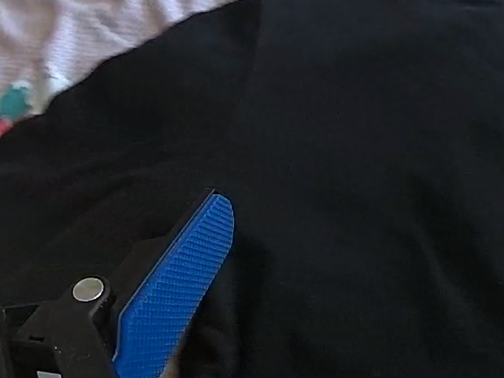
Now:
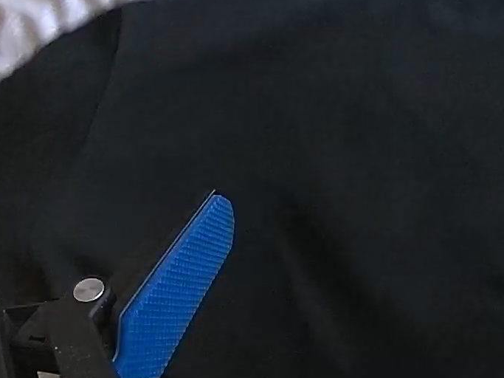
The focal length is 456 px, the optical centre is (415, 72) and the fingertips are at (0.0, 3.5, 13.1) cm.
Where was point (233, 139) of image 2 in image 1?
[375, 134]
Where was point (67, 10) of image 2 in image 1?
out of view
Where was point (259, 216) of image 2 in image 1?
[399, 204]
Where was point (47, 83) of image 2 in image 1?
[179, 63]
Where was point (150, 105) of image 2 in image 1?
[294, 95]
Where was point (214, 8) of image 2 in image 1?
[351, 11]
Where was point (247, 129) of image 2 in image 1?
[388, 126]
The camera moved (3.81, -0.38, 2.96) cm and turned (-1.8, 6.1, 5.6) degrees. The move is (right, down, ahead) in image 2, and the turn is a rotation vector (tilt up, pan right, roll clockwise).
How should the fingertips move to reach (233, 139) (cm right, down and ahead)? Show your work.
Match in image 1: (375, 134)
Lens distortion: too large to triangulate
Depth by eye ≈ 18.0 cm
Right of the camera ≈ -7.7 cm
Down from the camera ≈ 2.8 cm
From the fingertips = (right, down, depth) - fingertips = (-7.7, 2.8, 18.0) - (0.0, 3.5, 13.1) = (-7.7, -0.7, 4.9) cm
Between the fingers? no
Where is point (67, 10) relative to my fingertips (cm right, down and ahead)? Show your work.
Match in image 1: out of view, so can't triangulate
Depth by eye ≈ 21.7 cm
Right of the camera ≈ -21.3 cm
Down from the camera ≈ -3.8 cm
From the fingertips = (right, down, depth) - fingertips = (-21.3, -3.8, 21.7) - (0.0, 3.5, 13.1) = (-21.3, -7.3, 8.6) cm
Between the fingers? no
